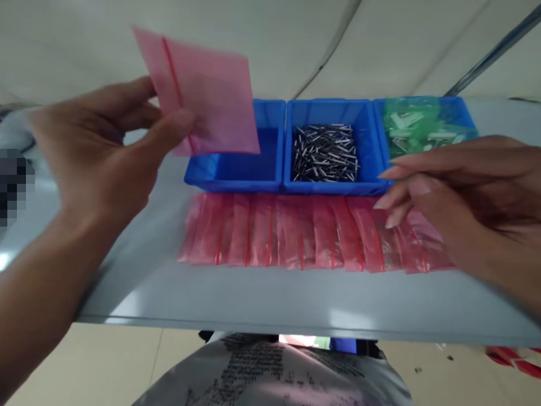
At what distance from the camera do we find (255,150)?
179mm

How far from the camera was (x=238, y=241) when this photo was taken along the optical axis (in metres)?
0.187

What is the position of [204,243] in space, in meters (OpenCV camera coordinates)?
(-0.069, 0.056, 0.190)

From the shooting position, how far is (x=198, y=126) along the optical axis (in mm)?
152

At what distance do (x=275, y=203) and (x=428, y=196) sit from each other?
0.135 m

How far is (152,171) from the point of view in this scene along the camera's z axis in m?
0.135

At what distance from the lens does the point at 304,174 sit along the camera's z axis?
209 millimetres

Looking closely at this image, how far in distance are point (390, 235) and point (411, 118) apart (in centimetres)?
16.8

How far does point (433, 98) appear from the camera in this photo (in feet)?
0.611

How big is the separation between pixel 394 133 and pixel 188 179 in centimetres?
23.0

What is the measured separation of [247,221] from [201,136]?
0.115 m

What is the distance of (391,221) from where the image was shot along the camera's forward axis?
0.134 metres

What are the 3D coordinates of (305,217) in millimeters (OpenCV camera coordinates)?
(39, 21, 193)

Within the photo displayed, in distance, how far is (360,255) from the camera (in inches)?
6.79

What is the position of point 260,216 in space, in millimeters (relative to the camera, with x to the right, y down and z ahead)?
(-11, 20, 194)

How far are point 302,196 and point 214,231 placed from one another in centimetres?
11.0

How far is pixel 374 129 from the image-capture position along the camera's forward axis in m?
0.185
